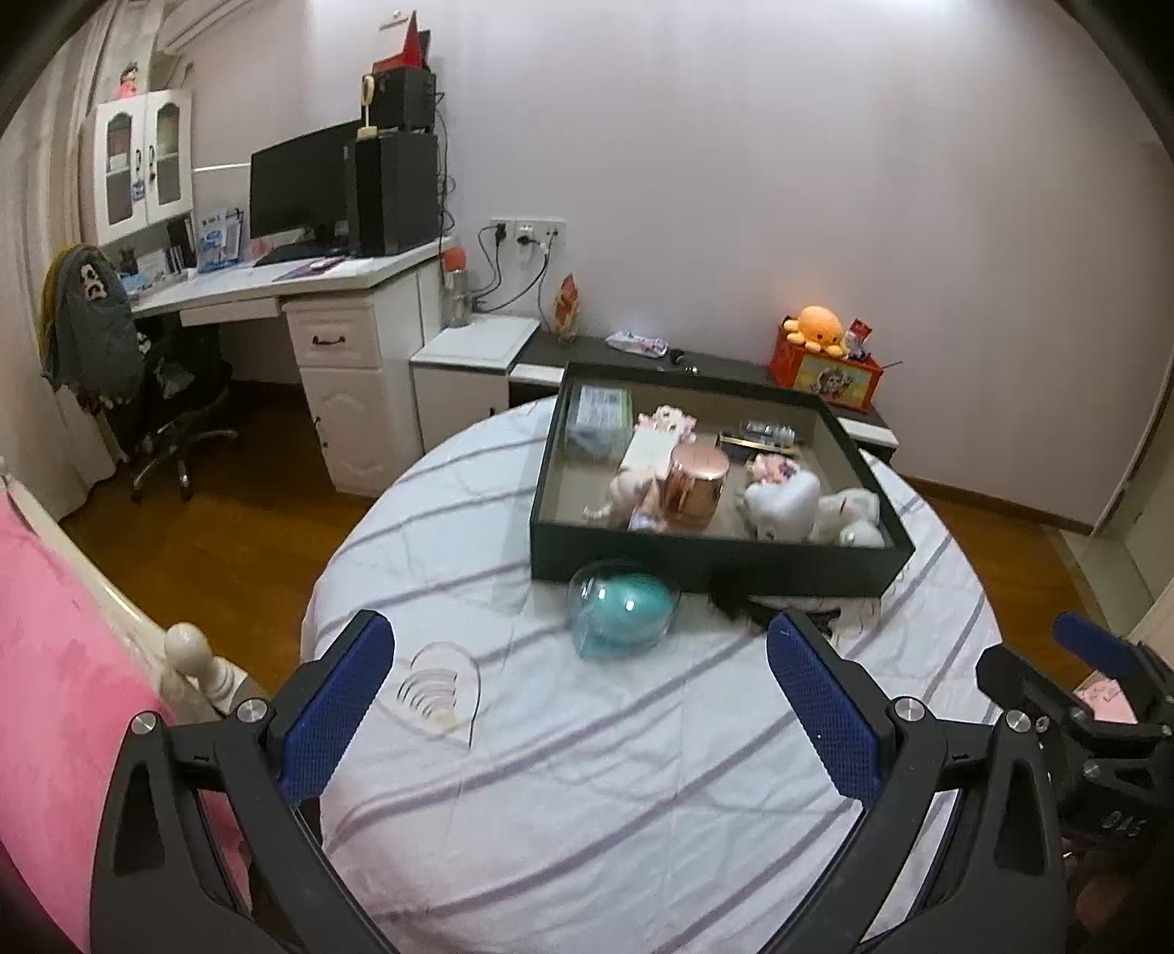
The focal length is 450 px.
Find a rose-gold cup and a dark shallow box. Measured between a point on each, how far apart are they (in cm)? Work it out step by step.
Rose-gold cup: pixel (698, 468), depth ≈ 32.3 cm
Dark shallow box: pixel (715, 558), depth ≈ 27.3 cm
Difference in the image plane ≈ 5.8 cm
Depth difference = 32.3 − 27.3 = 5.0 cm
Straight-line distance = √(difference in the image plane² + depth difference²) = √(5.8² + 5.0²) = 7.7 cm
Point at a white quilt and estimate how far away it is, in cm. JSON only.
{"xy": [646, 803], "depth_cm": 18.6}
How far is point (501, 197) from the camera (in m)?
1.231
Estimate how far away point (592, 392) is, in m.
0.441
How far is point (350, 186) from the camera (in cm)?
93.6
